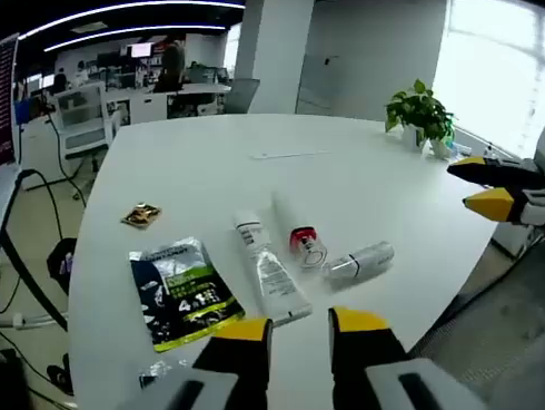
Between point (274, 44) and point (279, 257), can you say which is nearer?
point (279, 257)

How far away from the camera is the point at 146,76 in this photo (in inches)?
101.03

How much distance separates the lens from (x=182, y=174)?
1.756 ft

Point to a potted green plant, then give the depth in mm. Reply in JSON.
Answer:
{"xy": [420, 114], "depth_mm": 921}

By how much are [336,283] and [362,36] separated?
11.494ft

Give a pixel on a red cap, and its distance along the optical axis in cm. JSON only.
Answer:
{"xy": [301, 236], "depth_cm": 33.9}

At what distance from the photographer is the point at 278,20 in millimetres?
2300

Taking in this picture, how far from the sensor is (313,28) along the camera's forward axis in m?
3.20

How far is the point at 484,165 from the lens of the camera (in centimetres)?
16.9

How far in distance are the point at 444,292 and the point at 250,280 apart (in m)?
0.31

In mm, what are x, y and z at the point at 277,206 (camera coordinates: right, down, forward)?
(9, 3, 418)

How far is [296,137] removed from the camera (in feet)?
2.93

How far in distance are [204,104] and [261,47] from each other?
3.401 feet

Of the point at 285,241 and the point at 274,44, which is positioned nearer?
the point at 285,241

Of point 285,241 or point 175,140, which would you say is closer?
point 285,241

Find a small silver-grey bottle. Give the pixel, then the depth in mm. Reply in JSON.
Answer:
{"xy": [360, 262], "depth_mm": 305}

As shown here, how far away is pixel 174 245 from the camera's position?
1.101 feet

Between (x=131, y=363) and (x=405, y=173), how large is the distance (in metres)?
0.87

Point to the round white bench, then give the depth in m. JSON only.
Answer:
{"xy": [385, 181], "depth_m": 0.633}

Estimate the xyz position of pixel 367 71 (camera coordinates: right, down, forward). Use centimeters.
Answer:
(123.4, -180.7, 260.9)

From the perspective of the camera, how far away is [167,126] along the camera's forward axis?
0.90 meters
